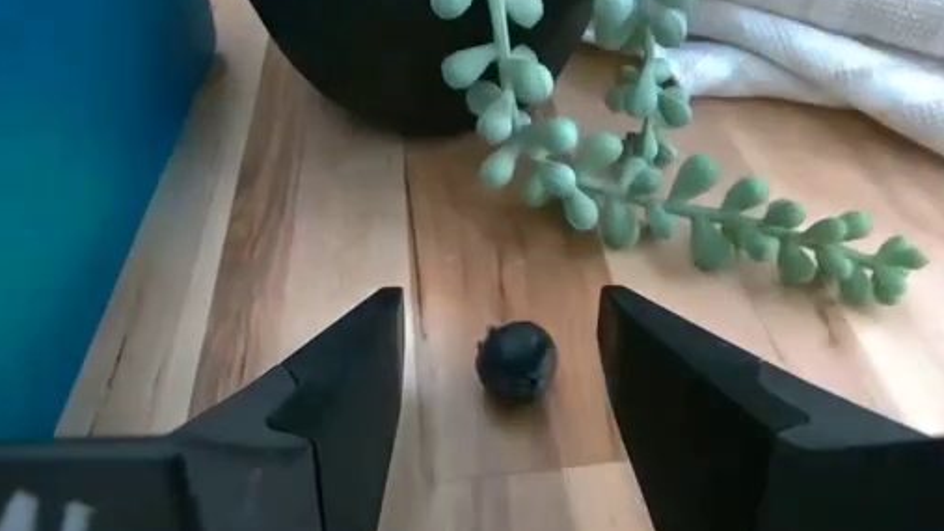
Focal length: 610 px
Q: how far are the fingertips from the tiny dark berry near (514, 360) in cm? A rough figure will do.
About 1 cm.
